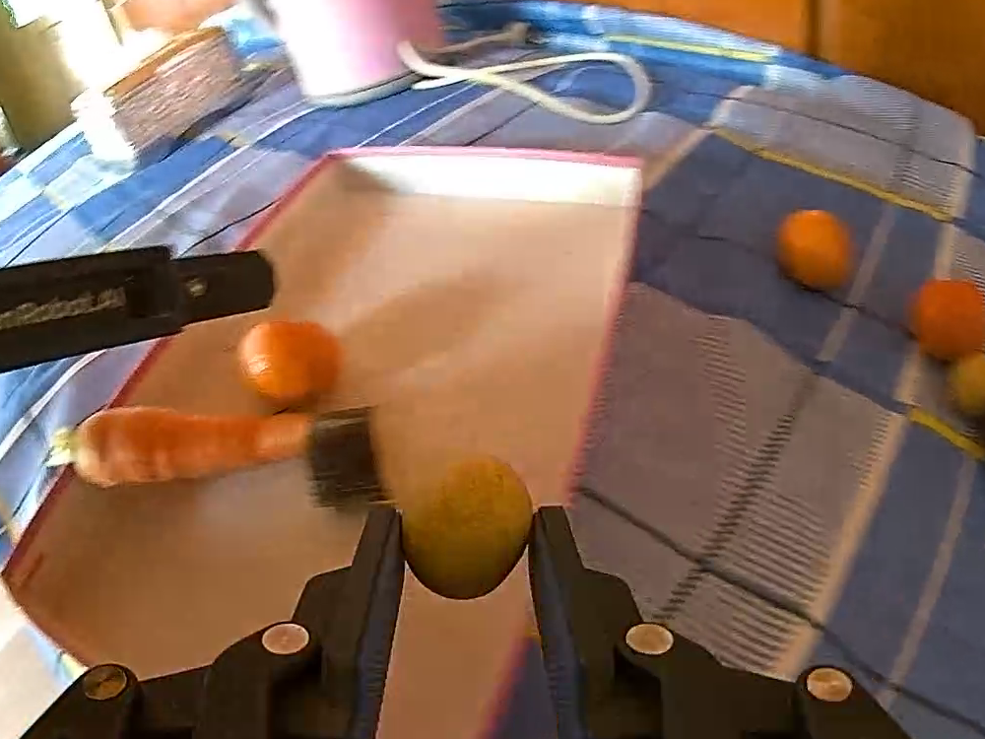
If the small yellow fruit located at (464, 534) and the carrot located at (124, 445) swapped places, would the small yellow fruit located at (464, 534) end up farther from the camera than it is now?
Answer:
yes
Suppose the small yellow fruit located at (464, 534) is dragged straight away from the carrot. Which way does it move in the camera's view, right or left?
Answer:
right
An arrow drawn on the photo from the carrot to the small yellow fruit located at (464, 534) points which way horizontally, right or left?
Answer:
right
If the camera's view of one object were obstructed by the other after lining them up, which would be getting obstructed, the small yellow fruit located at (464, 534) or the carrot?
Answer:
the carrot
